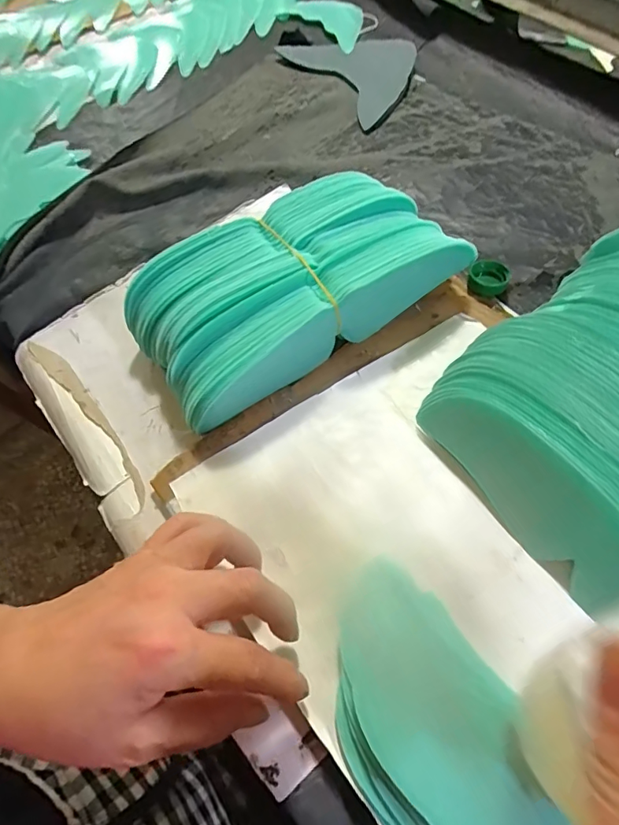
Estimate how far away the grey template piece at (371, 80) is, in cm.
53.5
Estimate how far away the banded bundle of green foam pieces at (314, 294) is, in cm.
35.7
